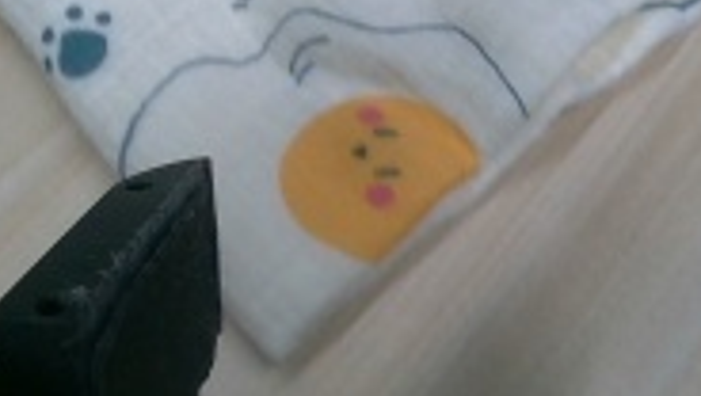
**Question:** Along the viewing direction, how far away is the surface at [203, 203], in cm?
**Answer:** 9.4 centimetres

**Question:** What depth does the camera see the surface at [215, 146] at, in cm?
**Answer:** 15.7 centimetres

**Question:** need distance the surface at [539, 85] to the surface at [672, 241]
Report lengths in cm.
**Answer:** 4.0 centimetres

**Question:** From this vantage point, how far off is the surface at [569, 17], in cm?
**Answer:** 16.1 centimetres

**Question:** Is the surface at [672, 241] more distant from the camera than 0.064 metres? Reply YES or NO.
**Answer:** YES

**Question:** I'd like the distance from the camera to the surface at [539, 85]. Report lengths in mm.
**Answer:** 155 millimetres

